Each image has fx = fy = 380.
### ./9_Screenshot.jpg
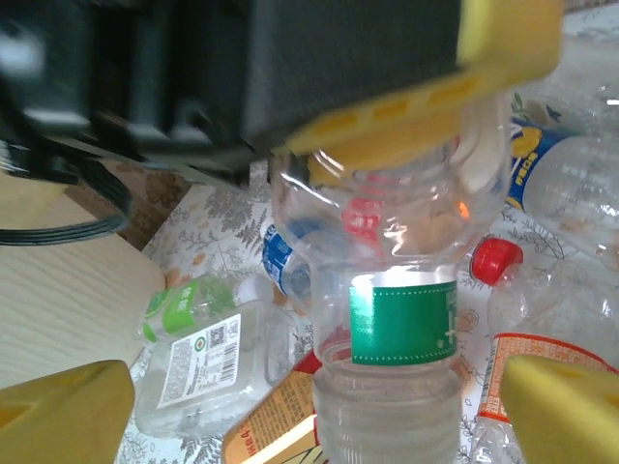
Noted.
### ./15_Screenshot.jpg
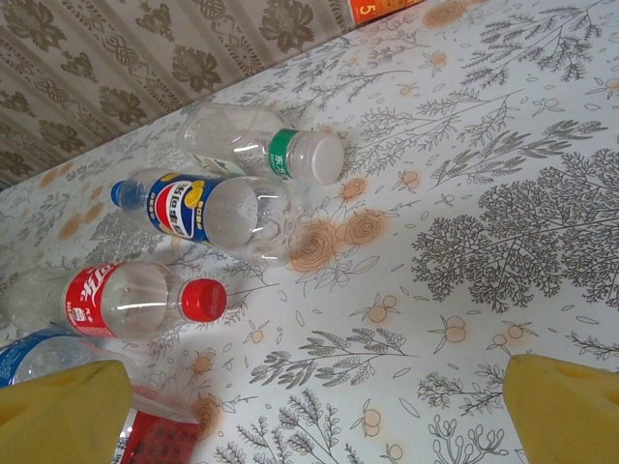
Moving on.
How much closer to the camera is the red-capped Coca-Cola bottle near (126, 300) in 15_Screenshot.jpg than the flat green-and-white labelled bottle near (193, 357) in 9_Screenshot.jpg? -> 42 millimetres
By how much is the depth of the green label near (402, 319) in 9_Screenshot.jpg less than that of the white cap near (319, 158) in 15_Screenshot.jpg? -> 185 millimetres
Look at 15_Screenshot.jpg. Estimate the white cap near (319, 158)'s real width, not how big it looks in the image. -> approx. 42 millimetres
